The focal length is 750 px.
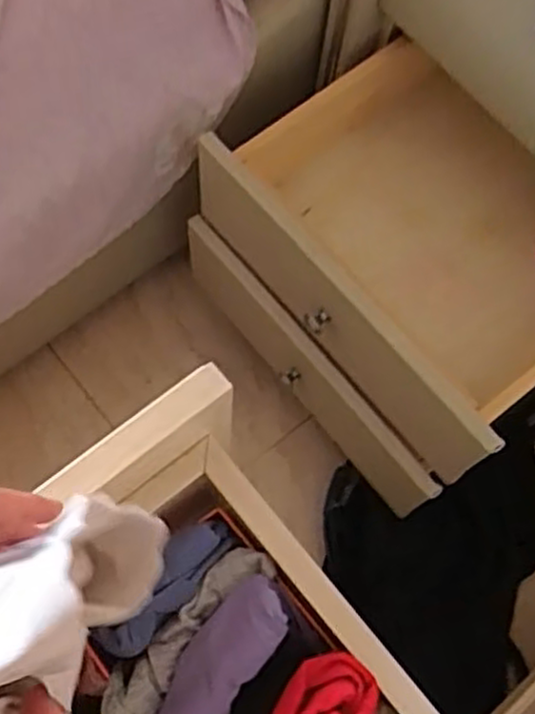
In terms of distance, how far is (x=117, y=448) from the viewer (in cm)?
44.7

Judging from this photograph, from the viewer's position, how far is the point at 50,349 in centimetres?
101.6

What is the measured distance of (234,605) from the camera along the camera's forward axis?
0.476 m

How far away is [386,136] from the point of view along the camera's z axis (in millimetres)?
851

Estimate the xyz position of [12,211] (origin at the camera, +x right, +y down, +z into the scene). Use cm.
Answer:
(-25.0, -14.0, 72.9)

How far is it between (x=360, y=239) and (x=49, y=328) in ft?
1.312

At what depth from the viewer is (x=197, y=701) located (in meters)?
0.450

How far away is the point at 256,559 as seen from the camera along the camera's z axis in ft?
1.637

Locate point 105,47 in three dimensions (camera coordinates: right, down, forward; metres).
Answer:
(-0.149, -0.277, 0.696)

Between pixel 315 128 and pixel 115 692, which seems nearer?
pixel 115 692

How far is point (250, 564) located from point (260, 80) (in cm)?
56.7

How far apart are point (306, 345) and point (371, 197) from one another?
180 mm

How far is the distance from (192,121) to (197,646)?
0.544m

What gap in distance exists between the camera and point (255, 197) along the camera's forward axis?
745 millimetres

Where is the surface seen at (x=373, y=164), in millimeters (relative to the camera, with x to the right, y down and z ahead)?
(114, -208, 853)

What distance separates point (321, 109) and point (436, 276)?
0.695 ft

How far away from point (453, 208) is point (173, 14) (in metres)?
0.352

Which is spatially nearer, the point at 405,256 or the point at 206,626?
the point at 206,626

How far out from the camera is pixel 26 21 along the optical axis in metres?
0.663

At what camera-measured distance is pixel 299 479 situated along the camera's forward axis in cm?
101.0
